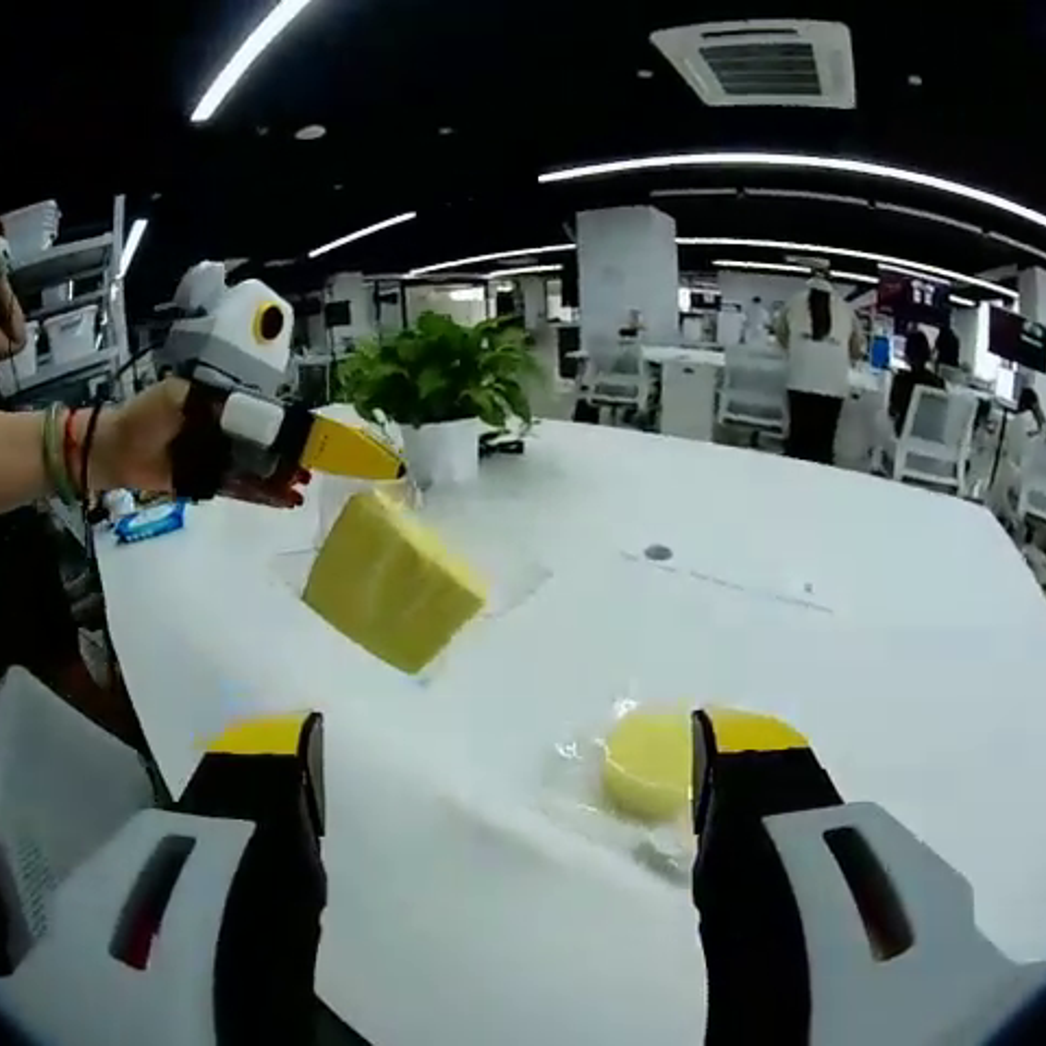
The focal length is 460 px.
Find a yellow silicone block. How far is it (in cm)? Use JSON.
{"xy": [384, 582], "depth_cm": 23.1}
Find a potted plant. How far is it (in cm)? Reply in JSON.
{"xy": [439, 375], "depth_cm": 74.4}
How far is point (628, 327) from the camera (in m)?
4.89
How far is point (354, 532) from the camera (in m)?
0.23
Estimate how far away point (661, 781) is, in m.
0.26
